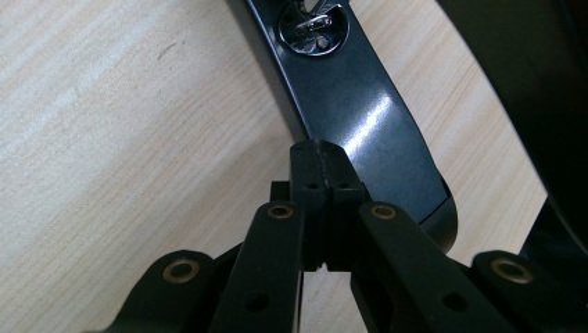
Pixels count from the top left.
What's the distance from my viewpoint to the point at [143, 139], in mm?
Maybe 103 millimetres.

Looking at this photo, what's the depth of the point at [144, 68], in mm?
It's about 105 millimetres away.

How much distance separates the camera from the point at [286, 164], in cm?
About 11.7 centimetres.

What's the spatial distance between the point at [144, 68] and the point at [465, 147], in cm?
14.4 centimetres

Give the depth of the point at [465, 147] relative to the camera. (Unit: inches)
Maybe 5.7 inches.

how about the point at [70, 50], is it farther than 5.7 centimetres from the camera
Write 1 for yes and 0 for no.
1

